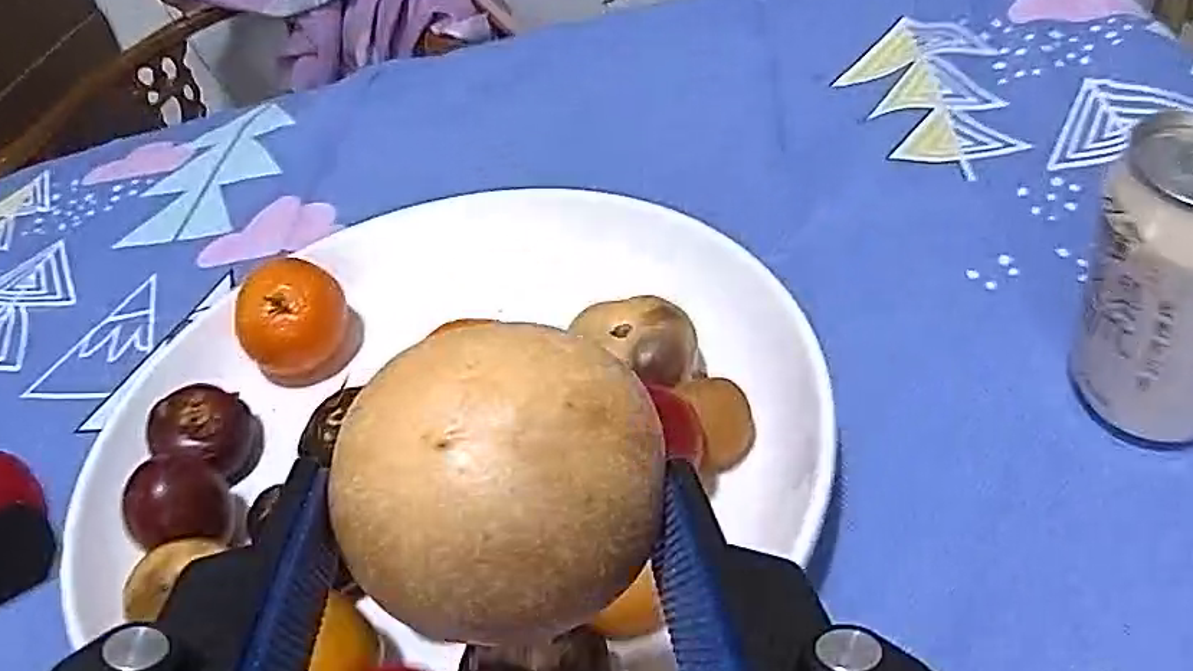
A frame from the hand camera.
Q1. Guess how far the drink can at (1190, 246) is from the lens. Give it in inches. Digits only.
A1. 7.2

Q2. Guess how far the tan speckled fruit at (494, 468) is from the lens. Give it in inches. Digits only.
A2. 4.1

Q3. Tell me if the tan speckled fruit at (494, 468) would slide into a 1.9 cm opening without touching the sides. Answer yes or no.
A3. No.

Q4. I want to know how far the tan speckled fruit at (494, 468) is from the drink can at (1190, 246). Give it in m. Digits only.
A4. 0.203

